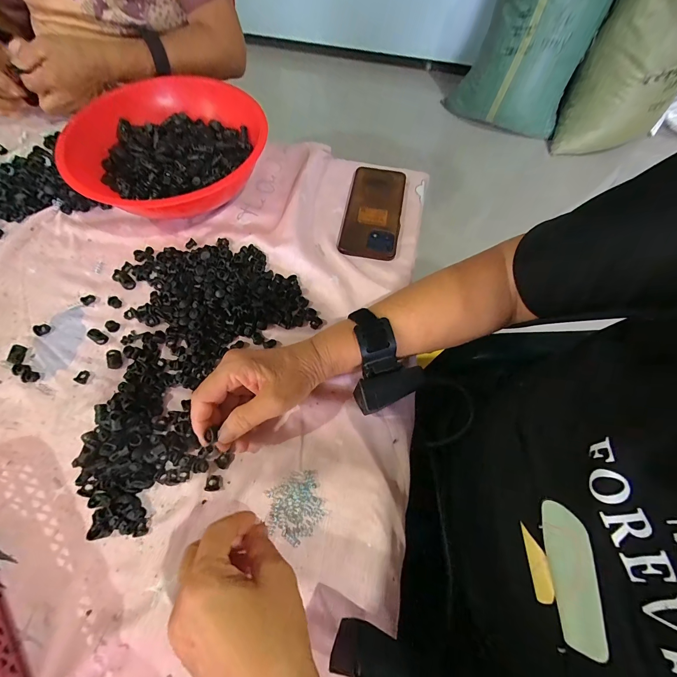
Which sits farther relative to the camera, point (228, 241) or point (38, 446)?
point (228, 241)

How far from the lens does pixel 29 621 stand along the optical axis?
0.26 metres

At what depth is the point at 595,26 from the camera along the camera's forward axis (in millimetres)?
1038

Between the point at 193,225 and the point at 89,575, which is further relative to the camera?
the point at 193,225

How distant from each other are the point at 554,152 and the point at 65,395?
171.5cm

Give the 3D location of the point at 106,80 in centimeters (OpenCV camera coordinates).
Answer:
(-37.1, -41.3, 50.4)

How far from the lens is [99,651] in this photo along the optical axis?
24.5cm

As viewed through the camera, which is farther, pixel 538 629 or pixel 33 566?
pixel 33 566

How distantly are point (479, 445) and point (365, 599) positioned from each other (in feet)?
0.60

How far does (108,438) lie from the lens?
302mm

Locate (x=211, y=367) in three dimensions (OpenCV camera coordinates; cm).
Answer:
(-13.8, 3.2, 34.1)

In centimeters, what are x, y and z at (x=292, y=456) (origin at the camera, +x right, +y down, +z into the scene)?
(-4.5, 11.6, 31.1)

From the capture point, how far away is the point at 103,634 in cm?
25.0

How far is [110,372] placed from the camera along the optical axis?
0.34 meters

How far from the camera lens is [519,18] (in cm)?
109.6

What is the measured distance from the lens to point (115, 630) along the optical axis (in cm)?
25.1

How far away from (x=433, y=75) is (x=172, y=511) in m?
2.08

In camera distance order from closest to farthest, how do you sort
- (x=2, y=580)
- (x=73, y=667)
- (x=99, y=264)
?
(x=73, y=667)
(x=2, y=580)
(x=99, y=264)

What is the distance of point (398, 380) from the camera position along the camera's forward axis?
319 millimetres

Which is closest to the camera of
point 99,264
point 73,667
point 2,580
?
point 73,667

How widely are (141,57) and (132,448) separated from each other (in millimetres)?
614

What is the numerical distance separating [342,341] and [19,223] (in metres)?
0.48

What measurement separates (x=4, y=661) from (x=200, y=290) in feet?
1.11
